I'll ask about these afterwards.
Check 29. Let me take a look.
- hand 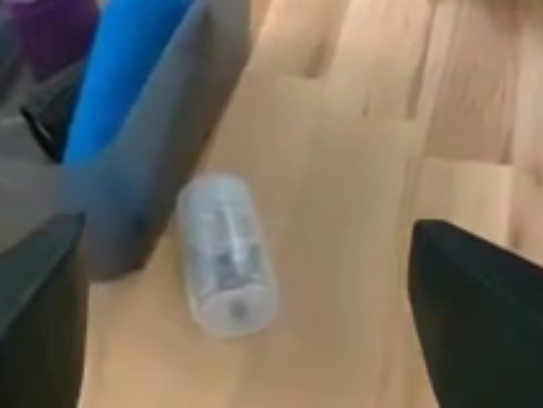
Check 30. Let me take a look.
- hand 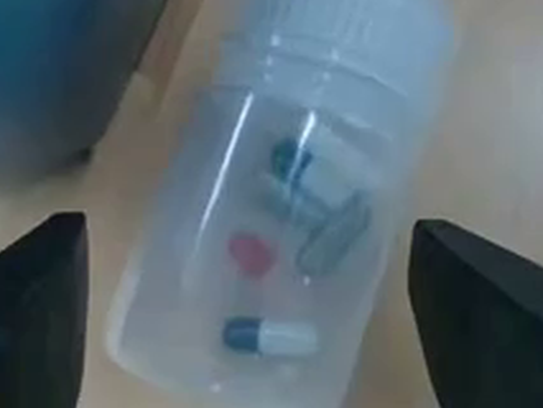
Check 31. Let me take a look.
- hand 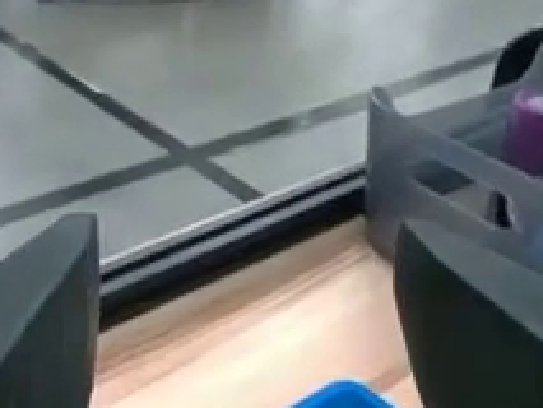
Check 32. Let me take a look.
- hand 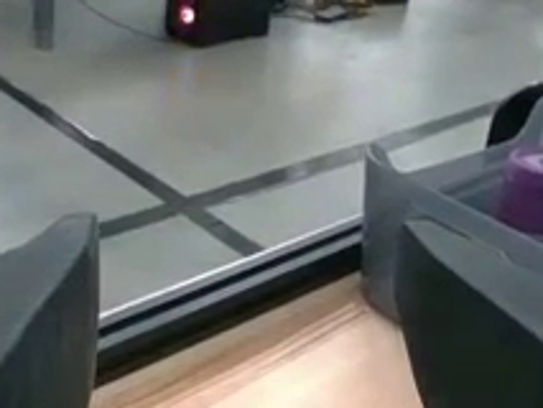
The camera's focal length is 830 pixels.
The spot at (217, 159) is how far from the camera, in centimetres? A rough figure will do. 266 centimetres
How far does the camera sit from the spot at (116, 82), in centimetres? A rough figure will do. 320 centimetres
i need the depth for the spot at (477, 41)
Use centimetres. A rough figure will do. 422 centimetres
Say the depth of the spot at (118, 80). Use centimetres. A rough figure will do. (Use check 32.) 323 centimetres
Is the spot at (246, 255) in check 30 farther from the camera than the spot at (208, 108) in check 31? no
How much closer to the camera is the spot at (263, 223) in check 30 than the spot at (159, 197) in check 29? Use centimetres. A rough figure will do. 24 centimetres
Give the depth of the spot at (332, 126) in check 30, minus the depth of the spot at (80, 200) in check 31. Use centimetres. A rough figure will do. -198 centimetres
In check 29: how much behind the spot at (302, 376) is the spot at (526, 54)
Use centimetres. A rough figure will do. 10 centimetres
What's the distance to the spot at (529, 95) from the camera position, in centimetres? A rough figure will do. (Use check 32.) 66 centimetres
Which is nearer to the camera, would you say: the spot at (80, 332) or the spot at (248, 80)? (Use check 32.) the spot at (80, 332)
